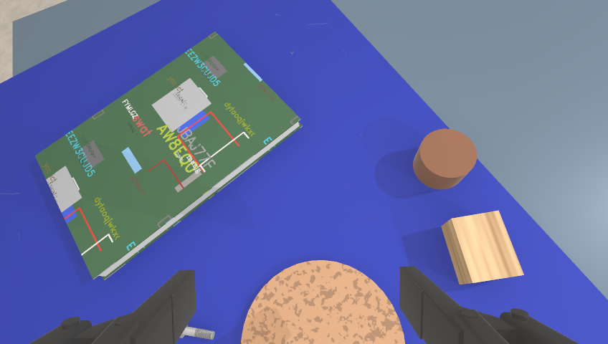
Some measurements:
[request] Say the depth of the book seen at (162, 152). Report lengths in cm. Answer in a sentence.
[reply] The camera's distance to the book seen at (162, 152) comes out to 24.4 cm.
[request] Distance from camera to point (377, 331): does it exceed 10 cm?
[reply] yes
[request] Is point (221, 51) more in the foreground than the block seen at (480, 248)?
[reply] no
[request] From the camera, how far is the bolt seen at (198, 332)? Report lengths in cm. Answer in a sentence.
[reply] From the lens, the bolt seen at (198, 332) is about 19.8 cm away.
[request] depth from camera for the cylinder seen at (444, 158)
Report lengths in cm. Answer in a sentence.
[reply] The cylinder seen at (444, 158) sits 20.2 cm from the camera.
[request] Can you tell how far point (430, 128) is from the camera? Report lengths in cm. Answer in a sentence.
[reply] Seen from the camera, point (430, 128) lies at a depth of 23.6 cm.
[request] depth from camera for point (290, 195)
Report lengths in cm. Answer in a sentence.
[reply] The camera depth at point (290, 195) is 23.0 cm.
[request] How far does point (19, 304) lie from the point of view of this shot? Report lengths in cm. Answer in a sentence.
[reply] Relative to the camera, point (19, 304) sits at a depth of 22.6 cm.
